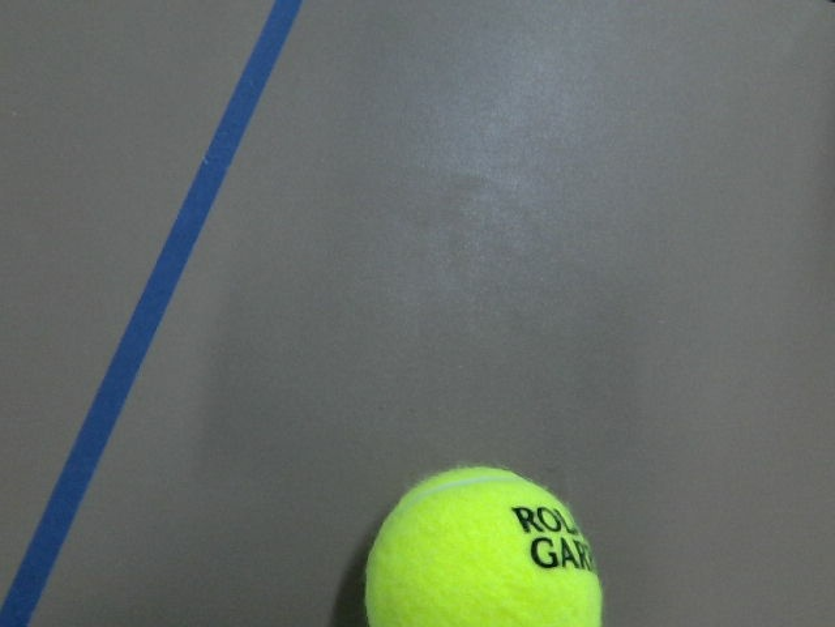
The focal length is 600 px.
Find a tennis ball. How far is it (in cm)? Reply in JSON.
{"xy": [479, 549], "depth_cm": 15.8}
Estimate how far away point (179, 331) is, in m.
0.217
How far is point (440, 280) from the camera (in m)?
0.231
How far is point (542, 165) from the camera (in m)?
0.244
